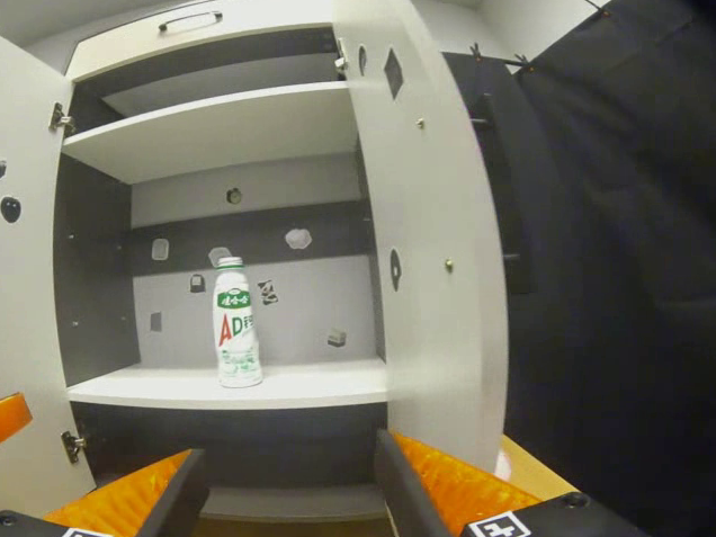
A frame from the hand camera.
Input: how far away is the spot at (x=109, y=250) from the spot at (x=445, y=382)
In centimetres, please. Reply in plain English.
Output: Close to 64.6 centimetres.
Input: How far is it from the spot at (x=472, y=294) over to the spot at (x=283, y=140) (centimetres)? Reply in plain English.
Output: Looks like 51.2 centimetres.
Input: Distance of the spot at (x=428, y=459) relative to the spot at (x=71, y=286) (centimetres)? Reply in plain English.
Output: Just about 58.0 centimetres.
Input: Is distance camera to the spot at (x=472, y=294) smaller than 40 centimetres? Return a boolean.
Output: True
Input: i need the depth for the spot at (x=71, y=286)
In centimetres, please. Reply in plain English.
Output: Around 43.8 centimetres.
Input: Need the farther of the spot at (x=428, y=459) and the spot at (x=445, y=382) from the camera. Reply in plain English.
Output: I'd go with the spot at (x=445, y=382).
